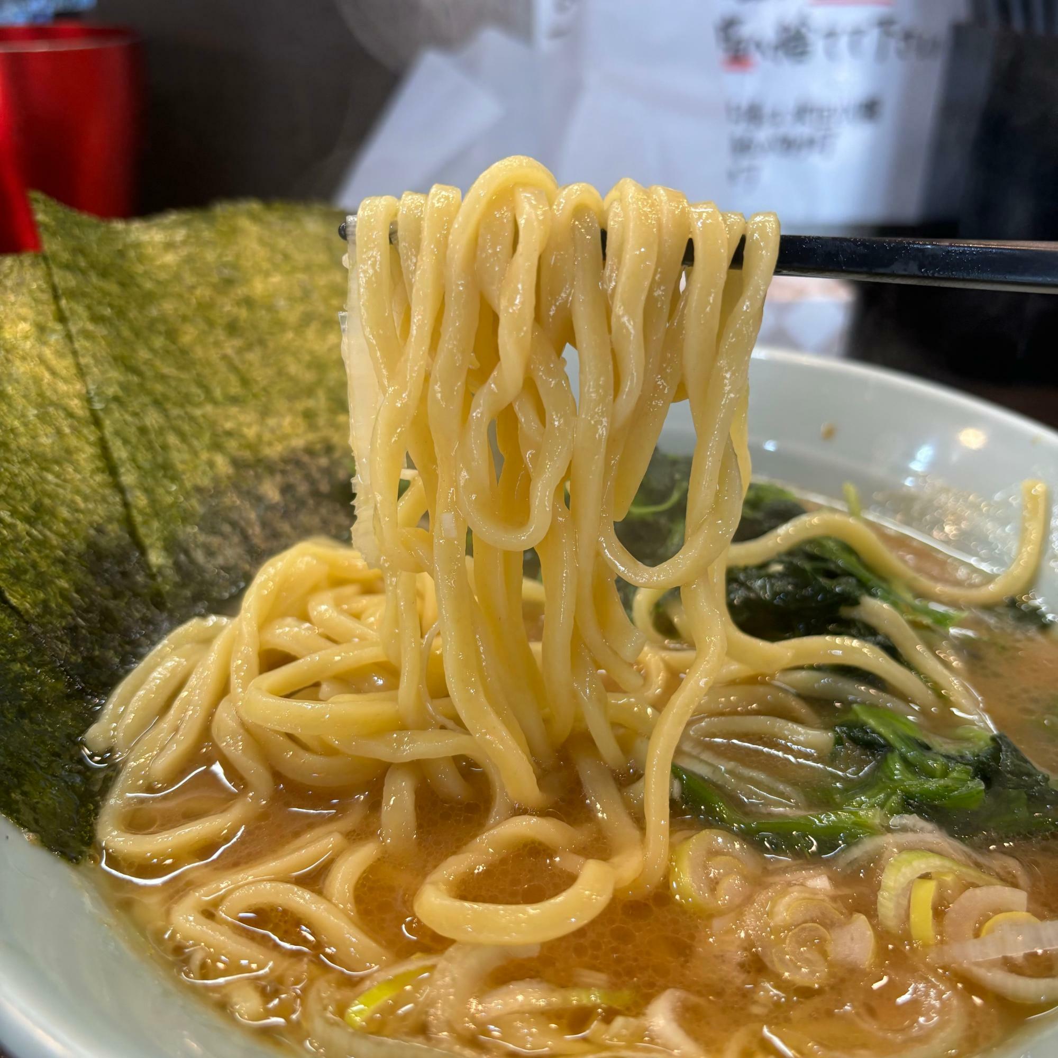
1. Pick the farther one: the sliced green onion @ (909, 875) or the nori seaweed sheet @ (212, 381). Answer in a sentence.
Between the nori seaweed sheet @ (212, 381) and the sliced green onion @ (909, 875), the one that lies farther from the camera is the nori seaweed sheet.
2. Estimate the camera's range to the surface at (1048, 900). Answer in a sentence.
From the lens, the surface at (1048, 900) is about 187 millimeters away.
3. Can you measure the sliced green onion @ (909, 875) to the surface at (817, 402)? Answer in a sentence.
The direct distance between the sliced green onion @ (909, 875) and the surface at (817, 402) works out to 132 millimeters.
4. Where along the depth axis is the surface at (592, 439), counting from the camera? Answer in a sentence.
The distance from the camera to the surface at (592, 439) is 179 millimeters.
